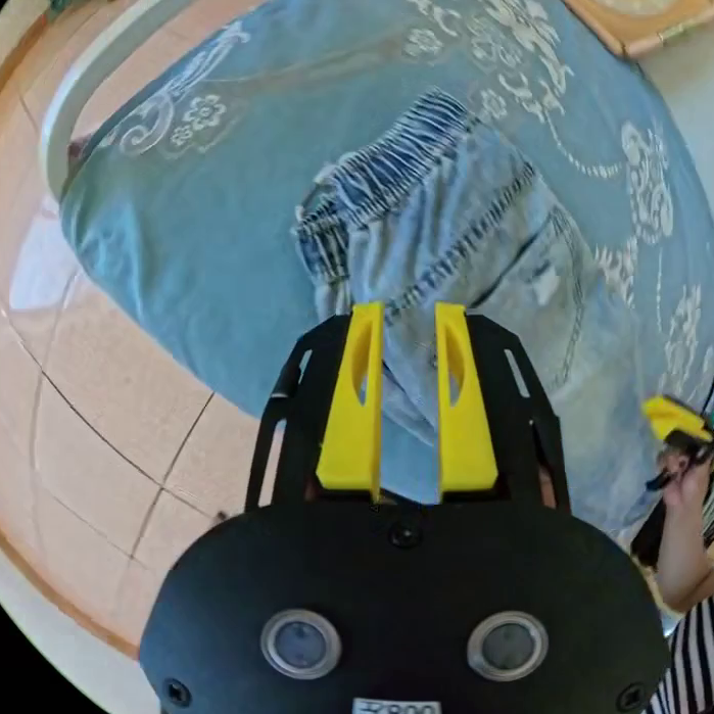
How far off is the spot at column 412, row 558 from whoever took this picture in centimeters? Round it.
5 cm.

Camera distance of the spot at column 451, row 537?
(1) 2 cm (2) 3 cm (3) 5 cm
(3) 5 cm

How much is the distance from the spot at column 346, row 522 to the spot at column 451, row 537?
(1) 4 cm (2) 1 cm (3) 2 cm (4) 8 cm
(3) 2 cm

Report the depth value at the spot at column 346, row 522.
(1) 2 cm (2) 5 cm (3) 3 cm
(2) 5 cm

How far back from the lens is the spot at column 475, row 524?
(1) 3 cm (2) 10 cm (3) 5 cm
(3) 5 cm

The spot at column 282, row 519 is how far from the spot at column 475, row 524?
(1) 4 cm (2) 6 cm
(1) 4 cm

Need depth of the spot at column 530, row 521 from the camera.
(1) 5 cm (2) 7 cm (3) 17 cm (4) 11 cm
(1) 5 cm

From this vantage point, how far off is the spot at column 282, row 519?
(1) 11 cm (2) 6 cm
(2) 6 cm

